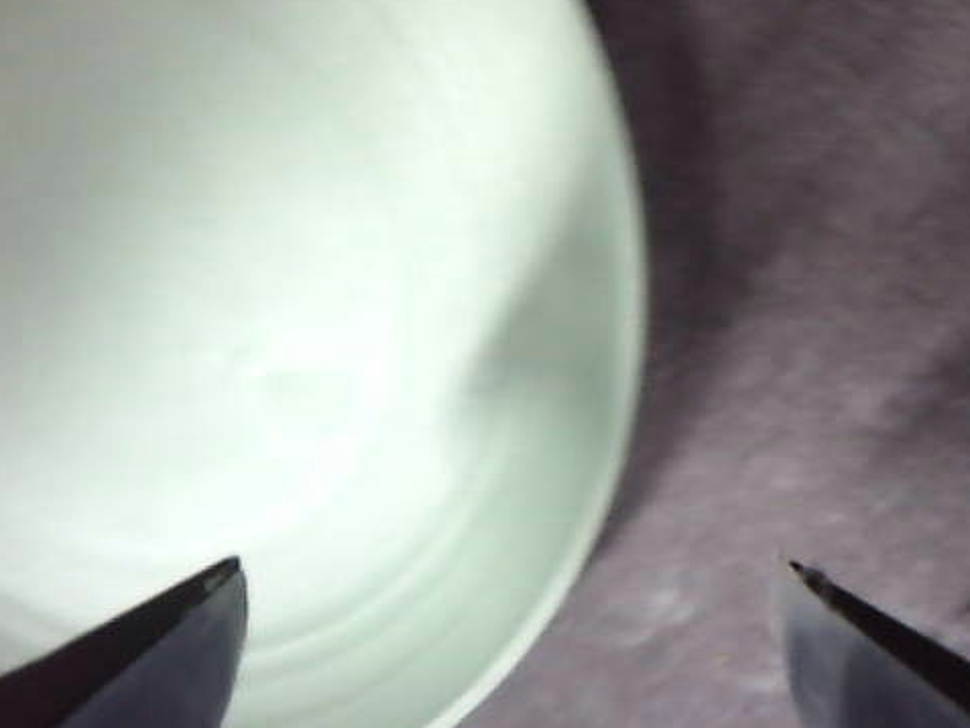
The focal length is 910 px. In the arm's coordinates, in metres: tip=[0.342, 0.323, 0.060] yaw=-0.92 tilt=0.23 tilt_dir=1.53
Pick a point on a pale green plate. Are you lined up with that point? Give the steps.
Pale green plate: at (255, 226)
Where the gripper would land: (543, 540)
Error right in the image ≈ -0.057 m
Error up in the image ≈ 0.049 m
Image right, in the arm's axes = (cos(yaw), sin(yaw)) = (cos(-0.92), sin(-0.92)) = (0.606, -0.796)
Image up, in the arm's axes = (-sin(yaw), cos(yaw)) = (0.796, 0.606)
Move = error right × image right + error up × image up = -0.057 × (0.606, -0.796) + 0.049 × (0.796, 0.606) = (0.004, 0.075) m
Goal = tip + move = (0.342, 0.323) + (0.004, 0.075) = (0.346, 0.398) m
Distance to move = √(0.004² + 0.075²) = 0.075 m
Lined up (within 0.02 m)? 0.075 ≥ 0.02, so no
